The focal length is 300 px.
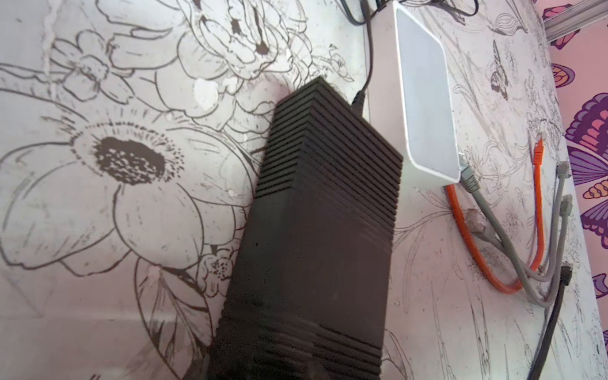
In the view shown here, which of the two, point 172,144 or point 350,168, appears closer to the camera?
point 172,144

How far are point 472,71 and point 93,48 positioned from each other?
14.75 inches

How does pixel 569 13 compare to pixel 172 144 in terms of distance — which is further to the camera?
pixel 569 13

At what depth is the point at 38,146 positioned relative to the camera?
0.077 m

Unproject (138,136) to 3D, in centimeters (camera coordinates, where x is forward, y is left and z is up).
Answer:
(9.8, 5.8, 1.8)

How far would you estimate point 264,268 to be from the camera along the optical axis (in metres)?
0.097

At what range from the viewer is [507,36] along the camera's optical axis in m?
0.508

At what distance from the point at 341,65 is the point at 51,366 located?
19.2 cm

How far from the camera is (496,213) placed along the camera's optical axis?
0.333 metres

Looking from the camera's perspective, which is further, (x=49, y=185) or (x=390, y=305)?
(x=390, y=305)

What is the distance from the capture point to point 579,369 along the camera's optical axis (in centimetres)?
44.2

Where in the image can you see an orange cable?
(464,235)

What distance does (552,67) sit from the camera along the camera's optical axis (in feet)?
2.555

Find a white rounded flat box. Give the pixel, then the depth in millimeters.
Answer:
[425, 97], 212 millimeters

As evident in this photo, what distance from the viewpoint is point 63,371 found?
0.071 m

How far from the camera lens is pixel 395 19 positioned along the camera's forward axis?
20.3 cm

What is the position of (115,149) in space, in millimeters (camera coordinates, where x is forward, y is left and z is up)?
(92, 63, 13)

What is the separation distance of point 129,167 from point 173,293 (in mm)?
43

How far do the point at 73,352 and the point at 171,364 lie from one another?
0.030 metres
